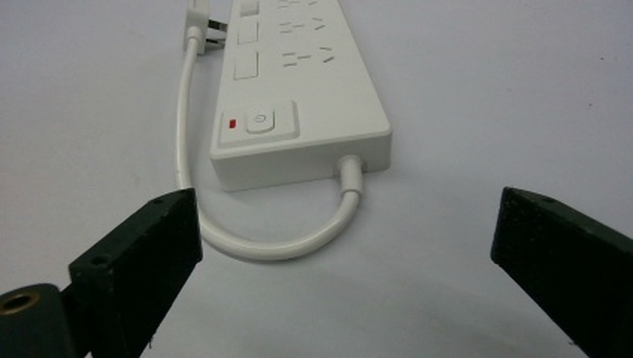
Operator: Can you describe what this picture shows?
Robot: A white power strip with its cord curving around beside it lies on a pale surface, with two dark gripper jaws reaching in from the left and right edges.
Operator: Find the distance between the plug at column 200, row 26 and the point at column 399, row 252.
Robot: about 21.7 cm
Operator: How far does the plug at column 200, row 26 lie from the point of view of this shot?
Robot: about 24.1 cm
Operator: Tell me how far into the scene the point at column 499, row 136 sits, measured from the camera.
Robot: about 17.3 cm
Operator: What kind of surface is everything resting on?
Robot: A plain, pale whitish surface
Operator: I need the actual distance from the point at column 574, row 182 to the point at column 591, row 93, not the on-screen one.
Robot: about 8.0 cm
